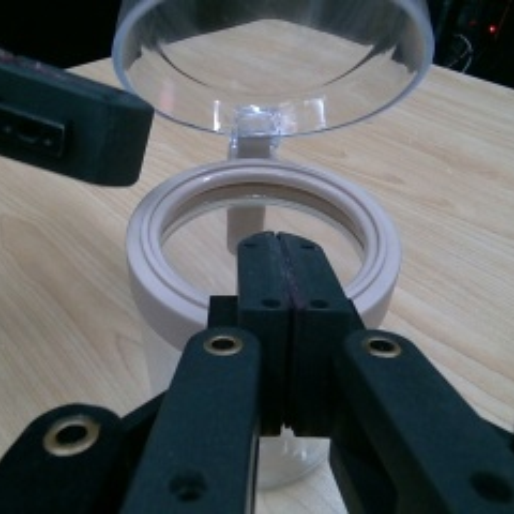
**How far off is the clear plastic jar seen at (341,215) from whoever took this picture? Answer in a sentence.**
The camera sees the clear plastic jar seen at (341,215) at a depth of 150 mm.

